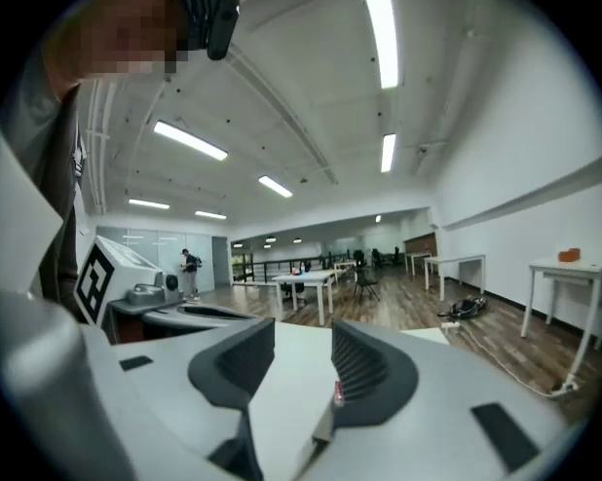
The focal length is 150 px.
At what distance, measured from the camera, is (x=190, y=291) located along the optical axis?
4379 millimetres

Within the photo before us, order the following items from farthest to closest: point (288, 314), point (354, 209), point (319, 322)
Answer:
1. point (354, 209)
2. point (288, 314)
3. point (319, 322)

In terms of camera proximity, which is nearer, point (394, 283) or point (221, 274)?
point (394, 283)

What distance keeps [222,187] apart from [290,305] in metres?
4.177

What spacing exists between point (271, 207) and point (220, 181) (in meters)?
2.004

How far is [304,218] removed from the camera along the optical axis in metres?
4.906

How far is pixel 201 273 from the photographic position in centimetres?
489.4

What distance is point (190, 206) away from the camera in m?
4.735

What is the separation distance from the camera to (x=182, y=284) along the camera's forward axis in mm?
4197

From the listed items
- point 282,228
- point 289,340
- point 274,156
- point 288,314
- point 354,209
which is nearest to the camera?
point 289,340

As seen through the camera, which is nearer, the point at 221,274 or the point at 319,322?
the point at 319,322

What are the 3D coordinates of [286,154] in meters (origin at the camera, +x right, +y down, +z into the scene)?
(-0.347, -2.094, 3.304)

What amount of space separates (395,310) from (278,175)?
434.6 cm

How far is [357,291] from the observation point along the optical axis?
11.558 ft

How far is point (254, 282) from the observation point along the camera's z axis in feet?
18.503

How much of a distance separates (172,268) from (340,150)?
609.1 centimetres

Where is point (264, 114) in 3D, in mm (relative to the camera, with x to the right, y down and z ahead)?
(-654, -2248, 2149)

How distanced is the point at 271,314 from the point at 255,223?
3969 millimetres

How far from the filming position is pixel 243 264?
5702 mm

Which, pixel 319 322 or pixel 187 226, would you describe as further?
pixel 187 226

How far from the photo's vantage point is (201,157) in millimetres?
2901

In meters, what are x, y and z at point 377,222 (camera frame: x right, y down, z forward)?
(3.304, -0.803, 5.930)

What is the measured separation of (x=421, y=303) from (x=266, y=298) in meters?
3.607
